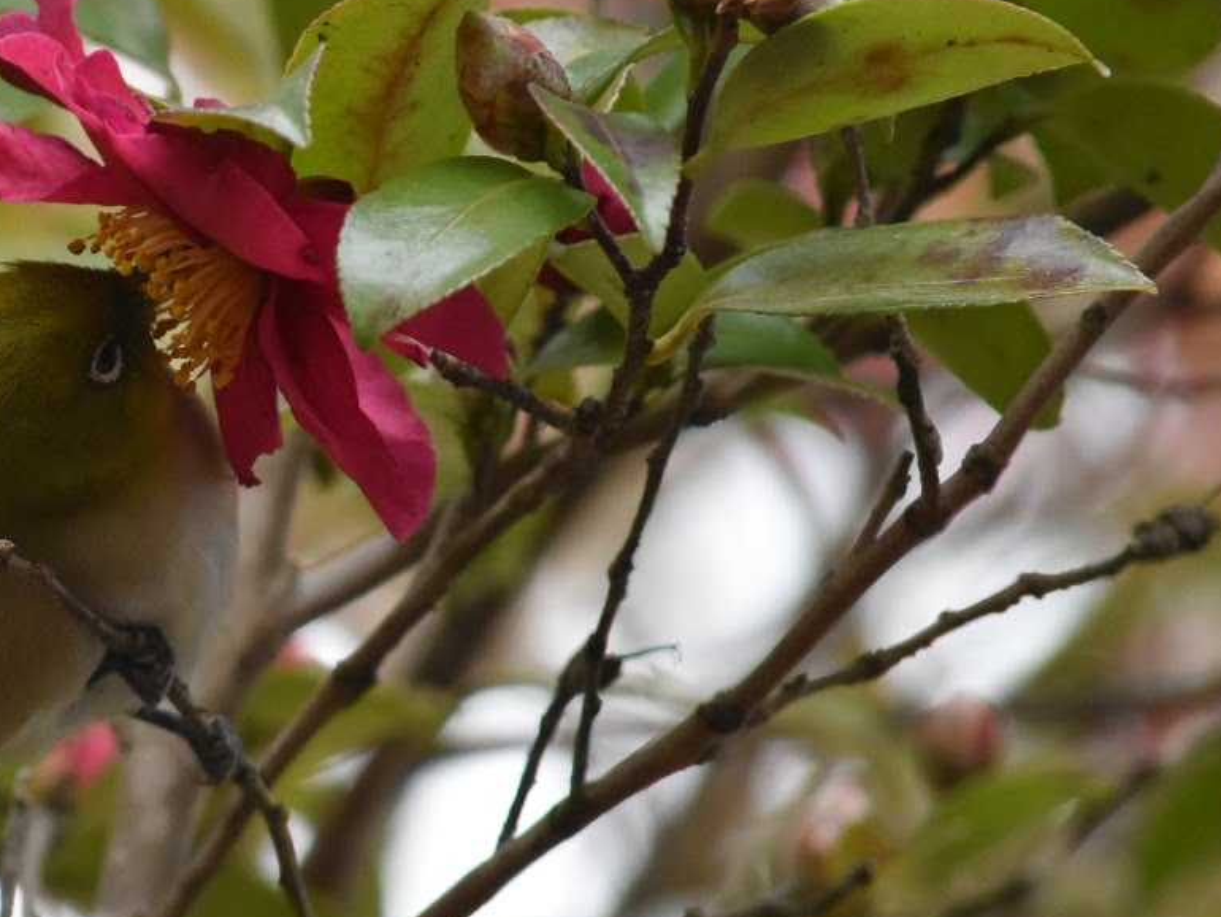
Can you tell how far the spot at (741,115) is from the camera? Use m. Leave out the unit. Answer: 0.530
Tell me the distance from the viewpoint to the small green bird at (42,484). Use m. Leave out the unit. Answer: 0.691
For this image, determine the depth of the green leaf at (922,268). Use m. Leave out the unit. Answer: 0.528
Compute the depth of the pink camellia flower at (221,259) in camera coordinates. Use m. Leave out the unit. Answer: 0.597
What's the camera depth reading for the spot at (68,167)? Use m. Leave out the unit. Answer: 0.569
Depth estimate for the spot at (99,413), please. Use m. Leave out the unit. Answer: 0.683
